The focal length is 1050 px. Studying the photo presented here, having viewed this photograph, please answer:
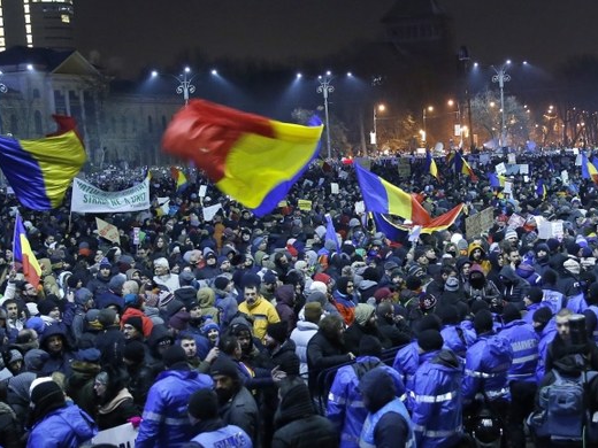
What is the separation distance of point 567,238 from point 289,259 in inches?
158

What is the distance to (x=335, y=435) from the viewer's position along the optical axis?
5.85 meters

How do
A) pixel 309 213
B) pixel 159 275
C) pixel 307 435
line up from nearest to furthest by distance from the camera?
pixel 307 435 → pixel 159 275 → pixel 309 213

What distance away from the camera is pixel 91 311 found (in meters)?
9.82

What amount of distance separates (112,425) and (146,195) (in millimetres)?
11278

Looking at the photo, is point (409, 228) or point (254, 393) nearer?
point (254, 393)

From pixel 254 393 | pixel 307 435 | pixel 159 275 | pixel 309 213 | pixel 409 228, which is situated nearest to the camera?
pixel 307 435

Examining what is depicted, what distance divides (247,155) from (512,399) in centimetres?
388

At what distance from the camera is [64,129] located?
15.4 m

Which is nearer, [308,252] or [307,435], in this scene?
[307,435]

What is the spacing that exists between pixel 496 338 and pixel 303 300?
3795mm

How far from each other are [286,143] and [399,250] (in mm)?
4770

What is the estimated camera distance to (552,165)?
39.3 metres

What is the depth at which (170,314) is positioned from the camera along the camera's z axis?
10086 millimetres

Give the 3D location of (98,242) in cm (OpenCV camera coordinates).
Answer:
(-373, 35, 1961)

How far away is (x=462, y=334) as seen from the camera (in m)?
8.11

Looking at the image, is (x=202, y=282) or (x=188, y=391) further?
(x=202, y=282)

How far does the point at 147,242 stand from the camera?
20.8 metres

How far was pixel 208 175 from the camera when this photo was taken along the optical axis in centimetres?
1050

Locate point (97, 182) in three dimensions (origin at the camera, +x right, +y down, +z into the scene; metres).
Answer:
(-10.65, -2.22, 55.73)

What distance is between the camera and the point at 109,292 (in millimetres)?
12140

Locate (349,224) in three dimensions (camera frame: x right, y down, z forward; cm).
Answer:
(101, 1, 2116)

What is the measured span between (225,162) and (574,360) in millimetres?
5023
